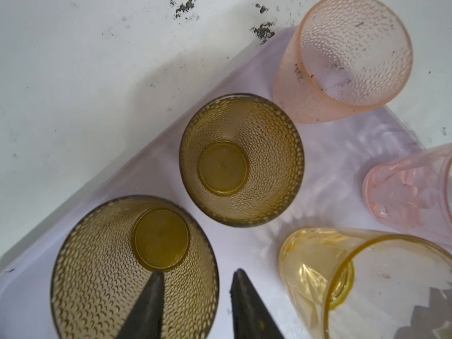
The tray near (326, 150) sits 0.21 metres from the camera.
The sideways correction needed to align the end effector with the tray near (326, 150) is 0.12 metres to the right.
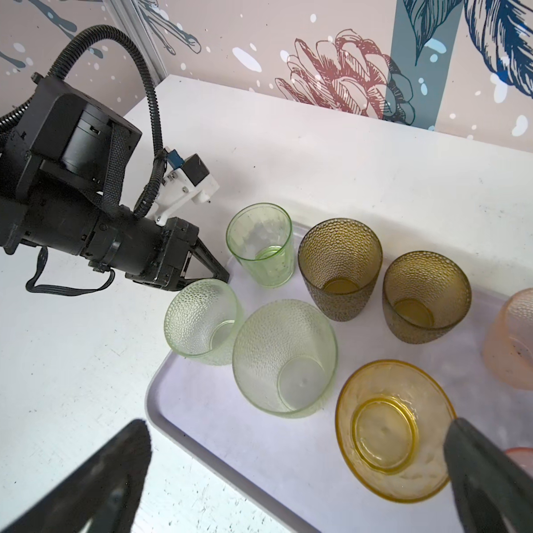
The lilac tray near (242, 439) sits 0.30 metres from the camera.
The sideways correction needed to align the end effector with the lilac tray near (242, 439) is 0.05 metres to the left.
